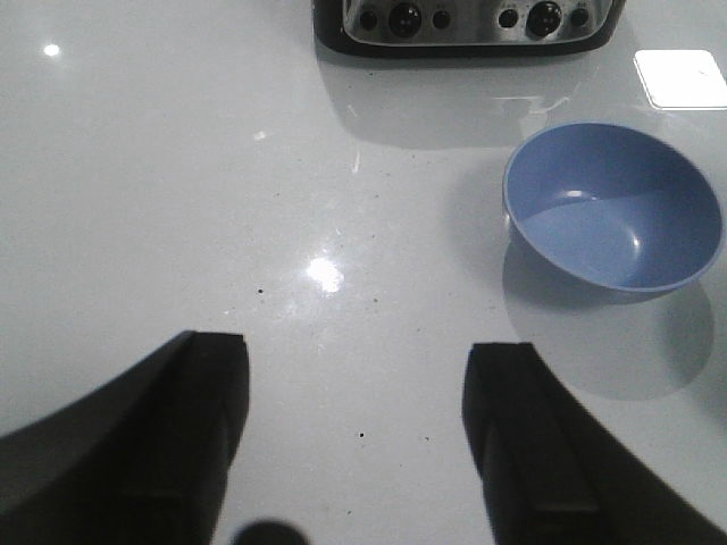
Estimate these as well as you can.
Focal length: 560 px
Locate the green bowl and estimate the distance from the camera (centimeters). not visible
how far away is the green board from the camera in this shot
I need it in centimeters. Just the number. can't see any green board
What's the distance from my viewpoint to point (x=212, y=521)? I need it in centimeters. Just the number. 8.8
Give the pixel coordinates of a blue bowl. (x=613, y=209)
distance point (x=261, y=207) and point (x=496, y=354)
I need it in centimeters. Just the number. 33.0
